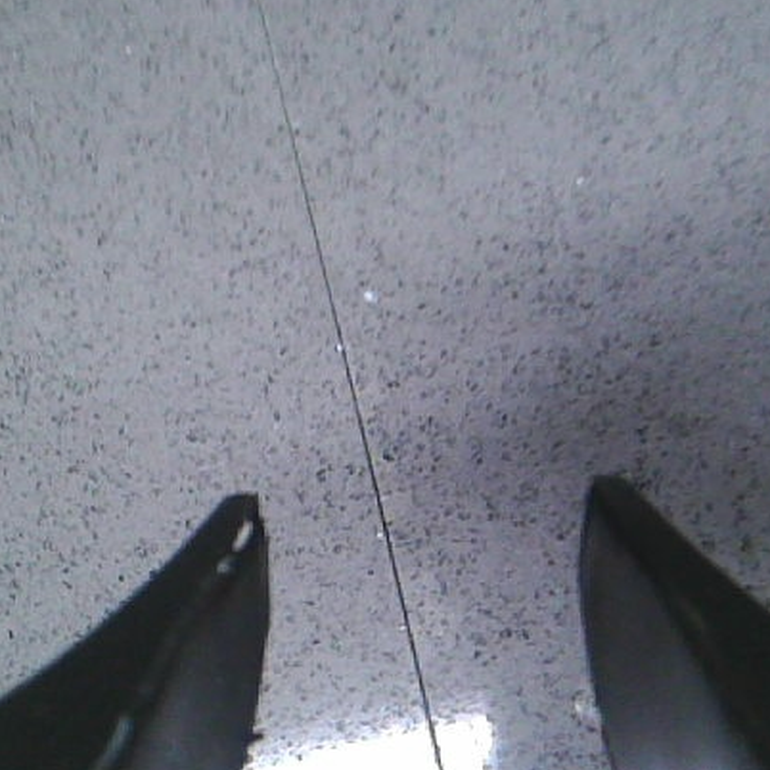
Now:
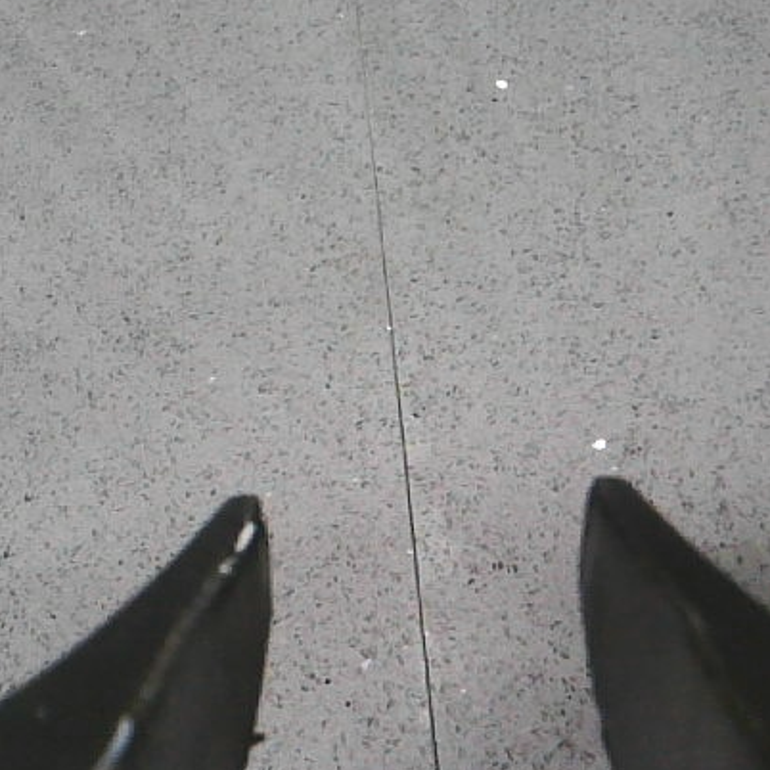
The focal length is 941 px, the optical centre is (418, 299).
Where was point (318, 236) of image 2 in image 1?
[232, 229]
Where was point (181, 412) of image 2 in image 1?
[92, 473]
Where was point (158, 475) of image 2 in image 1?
[77, 556]
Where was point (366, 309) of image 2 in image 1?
[308, 325]
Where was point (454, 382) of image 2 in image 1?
[428, 412]
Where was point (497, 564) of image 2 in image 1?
[504, 630]
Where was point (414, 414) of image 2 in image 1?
[385, 456]
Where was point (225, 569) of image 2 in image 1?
on the gripper
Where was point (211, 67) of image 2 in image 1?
out of view
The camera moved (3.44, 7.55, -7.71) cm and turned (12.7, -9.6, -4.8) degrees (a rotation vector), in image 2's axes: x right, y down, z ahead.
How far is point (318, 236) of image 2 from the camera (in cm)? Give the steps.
Same point in image 1: (232, 229)
Lens distortion: small
Corrected for the turn = (232, 229) rotated by (-12.7, 9.6, 4.8) degrees = (389, 430)
Shift in y = 430 - 236 = 194 px
Pixels from centre = 430 - 299 = 131 px
Depth = (focal length * move down - pixels from centre * move ahead) / shift = (941 * 7.55 - 131 * (-7.71)) / 194 = (7104.55 - (-1010.01)) / 194 = 8114.56 / 194 = 41.8 cm
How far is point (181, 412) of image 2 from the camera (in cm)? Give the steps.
Same point in image 1: (92, 473)
Lens distortion: small
Corrected for the turn = (92, 473) rotated by (-12.7, 9.6, 4.8) degrees = (224, 666)
Shift in y = 666 - 412 = 254 px
Pixels from centre = 666 - 299 = 367 px
Depth = (focal length * move down - pixels from centre * move ahead) / shift = (941 * 7.55 - 367 * (-7.71)) / 254 = (7104.55 - (-2829.57)) / 254 = 9934.12 / 254 = 39.1 cm
